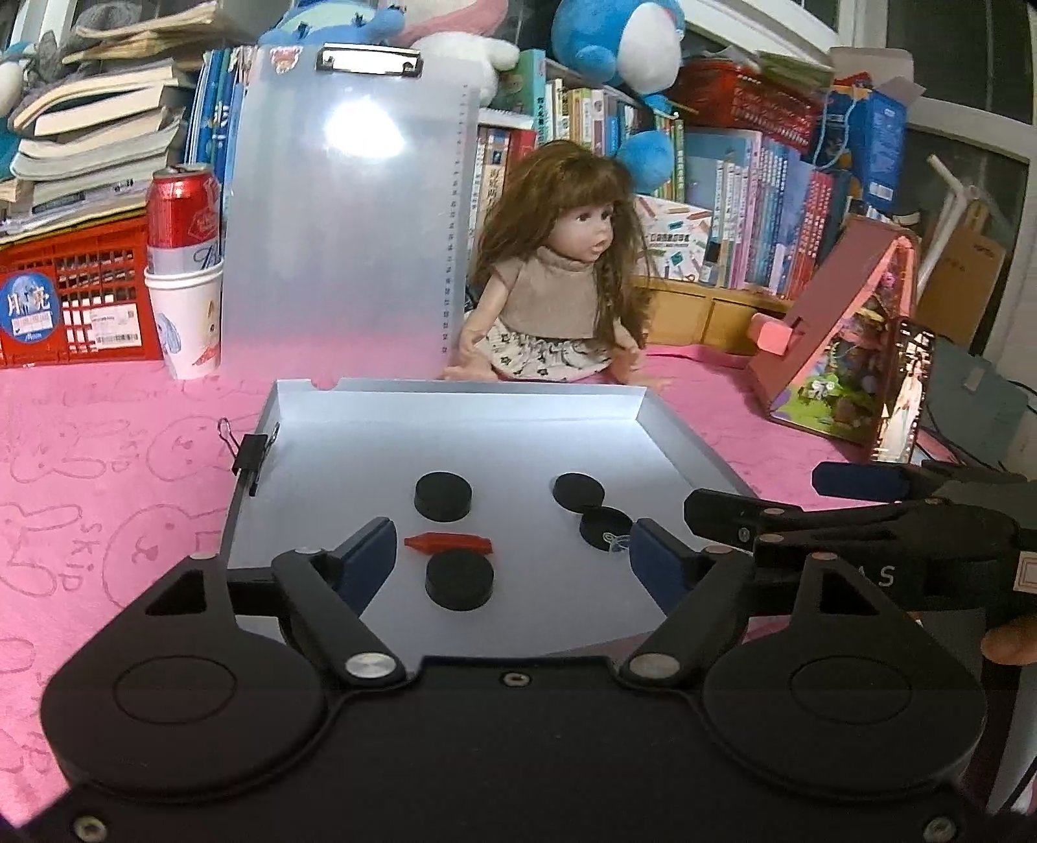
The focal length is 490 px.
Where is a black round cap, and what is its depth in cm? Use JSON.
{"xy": [459, 578], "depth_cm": 22.1}
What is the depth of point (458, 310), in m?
0.43
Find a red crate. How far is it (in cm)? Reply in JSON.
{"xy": [725, 94], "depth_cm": 50.8}
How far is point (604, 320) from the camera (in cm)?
45.7
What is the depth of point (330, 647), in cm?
6.2
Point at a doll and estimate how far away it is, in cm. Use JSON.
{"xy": [559, 311], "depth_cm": 45.0}
